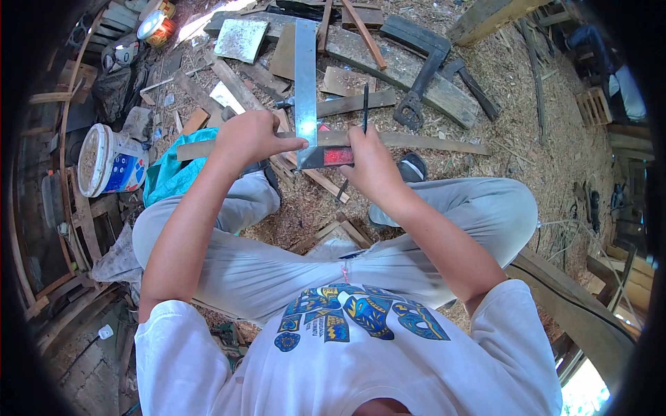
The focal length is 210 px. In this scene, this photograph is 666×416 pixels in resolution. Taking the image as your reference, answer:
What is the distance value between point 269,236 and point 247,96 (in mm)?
532

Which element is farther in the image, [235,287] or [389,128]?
[389,128]

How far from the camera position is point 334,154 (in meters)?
0.390

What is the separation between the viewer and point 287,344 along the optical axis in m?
0.212

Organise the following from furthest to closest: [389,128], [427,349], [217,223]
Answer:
[389,128] > [217,223] > [427,349]

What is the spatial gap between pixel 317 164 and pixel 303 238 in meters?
0.421

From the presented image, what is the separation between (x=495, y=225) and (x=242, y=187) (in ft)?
1.988

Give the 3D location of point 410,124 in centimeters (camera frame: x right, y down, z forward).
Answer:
(25.7, -31.0, 65.6)

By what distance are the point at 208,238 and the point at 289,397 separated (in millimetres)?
229

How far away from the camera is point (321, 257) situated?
580 mm

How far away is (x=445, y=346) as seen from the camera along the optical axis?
0.582 feet

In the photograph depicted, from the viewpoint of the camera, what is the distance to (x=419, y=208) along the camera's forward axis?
0.969ft

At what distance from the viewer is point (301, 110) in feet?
1.107

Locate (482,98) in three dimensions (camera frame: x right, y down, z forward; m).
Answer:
(0.542, -0.430, 0.561)

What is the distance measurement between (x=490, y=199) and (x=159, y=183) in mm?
883

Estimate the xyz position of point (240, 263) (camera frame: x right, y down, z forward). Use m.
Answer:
(-0.170, 0.086, 0.344)

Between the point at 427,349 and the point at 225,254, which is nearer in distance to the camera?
the point at 427,349

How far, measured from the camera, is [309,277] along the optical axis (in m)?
0.400

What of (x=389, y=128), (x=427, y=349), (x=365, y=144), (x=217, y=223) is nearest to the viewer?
(x=427, y=349)

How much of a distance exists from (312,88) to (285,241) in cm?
56.8

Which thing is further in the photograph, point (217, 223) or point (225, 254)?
point (217, 223)

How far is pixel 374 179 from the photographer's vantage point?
31.4cm

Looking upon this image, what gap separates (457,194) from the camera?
1.269 ft
